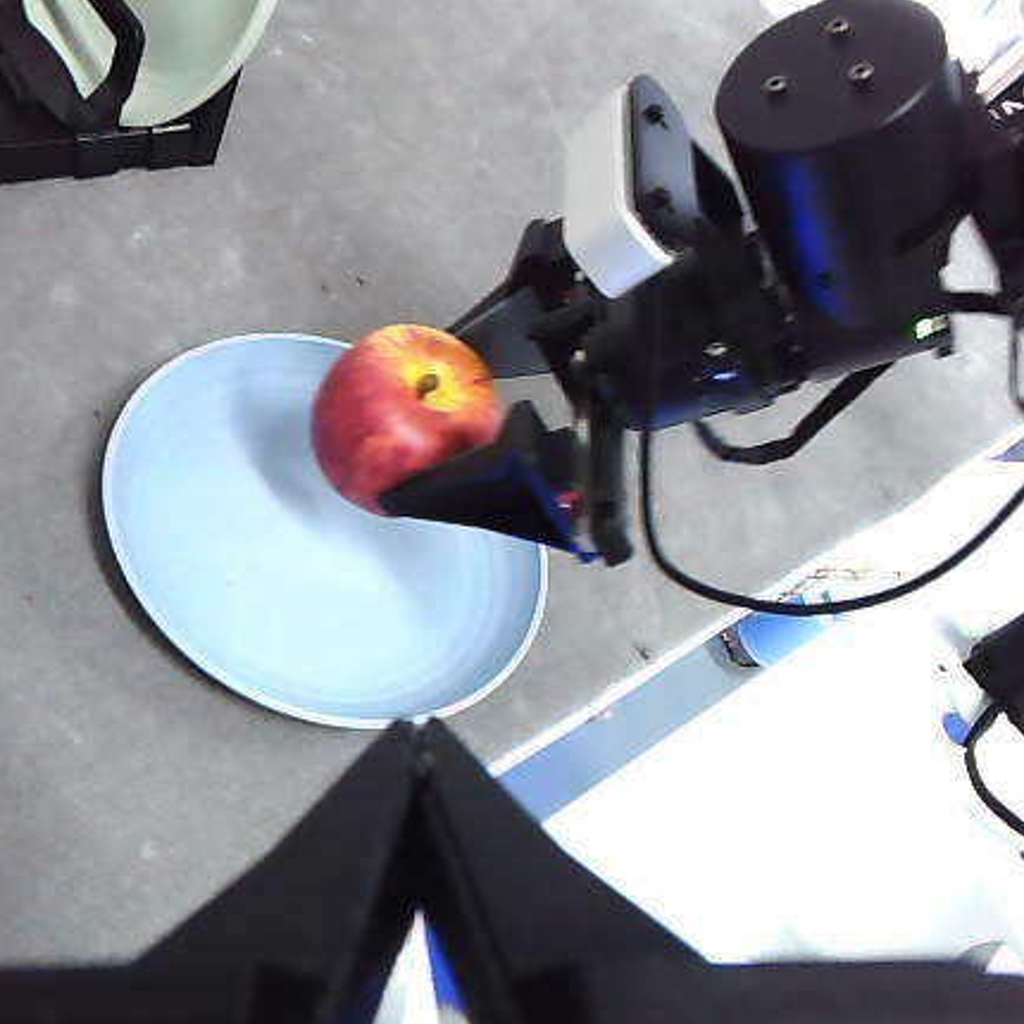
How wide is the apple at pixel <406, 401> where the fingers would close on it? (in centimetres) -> My estimate is 7.4 cm.
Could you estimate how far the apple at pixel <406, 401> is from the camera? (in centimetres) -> Depth: 39.5 cm.
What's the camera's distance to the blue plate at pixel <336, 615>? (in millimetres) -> I'd estimate 453 mm.
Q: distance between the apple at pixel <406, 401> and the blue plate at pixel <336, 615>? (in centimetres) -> ~10.5 cm
